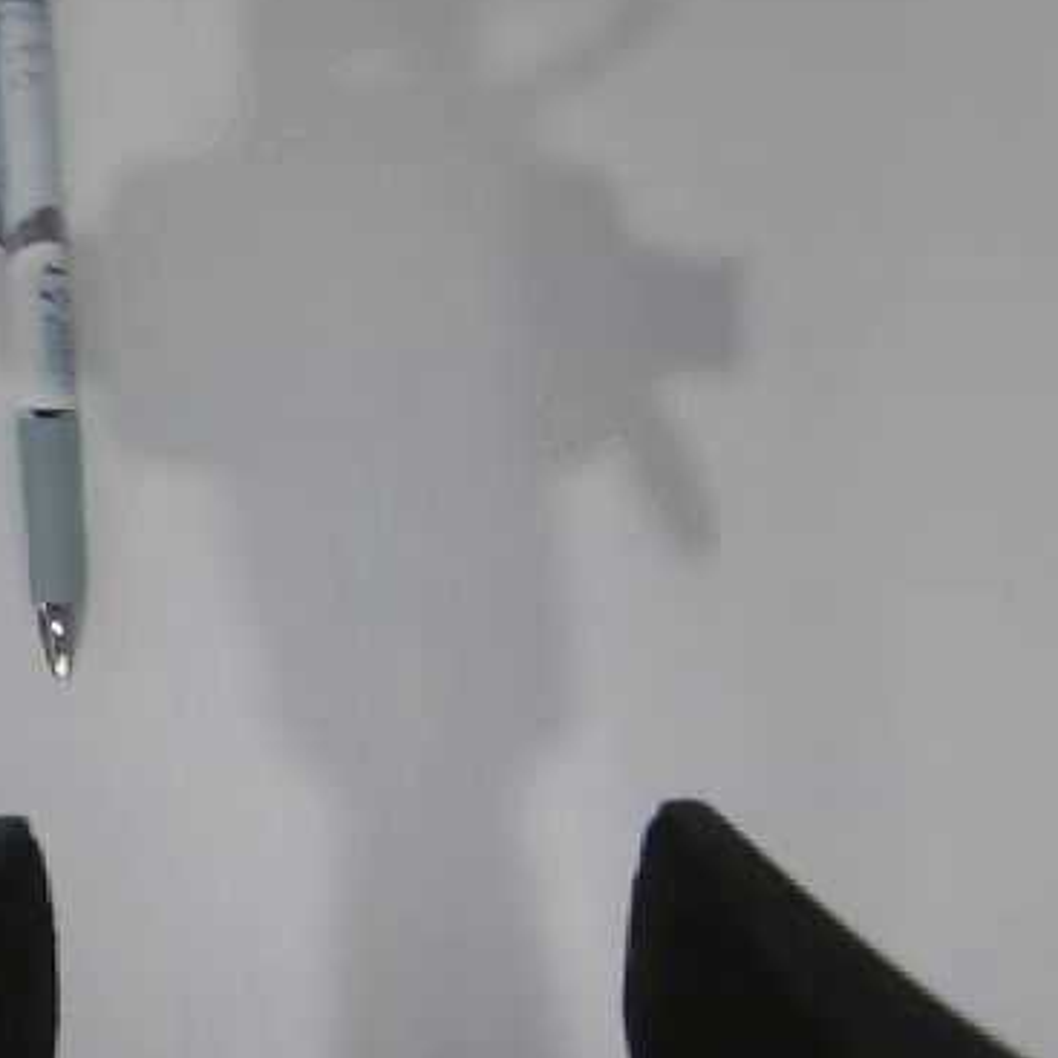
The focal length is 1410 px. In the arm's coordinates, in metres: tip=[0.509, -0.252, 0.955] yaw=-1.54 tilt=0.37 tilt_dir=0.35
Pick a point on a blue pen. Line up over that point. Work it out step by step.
Blue pen: pixel (30, 327)
Going straight down, the gripper lands at: (426, 681)
Gap right in the picture: about -0.079 m
Gap up in the picture: about 0.071 m
Picture right, in the arm's axes = (cos(yaw), sin(yaw)) = (cos(-1.54), sin(-1.54)) = (0.031, -1.000)
Picture up, in the arm's axes = (-sin(yaw), cos(yaw)) = (1.000, 0.031)
Move = gap right * picture right + gap up * picture up = -0.079 * (0.031, -1.000) + 0.071 * (1.000, 0.031) = (0.069, 0.081) m
Target = tip + move = (0.509, -0.252) + (0.069, 0.081) = (0.578, -0.171) m
Length of the move = sqrt(0.069^2 + 0.081^2) = 0.106 m
Already lined up (within 0.02 m)? 0.106 >= 0.02, so no
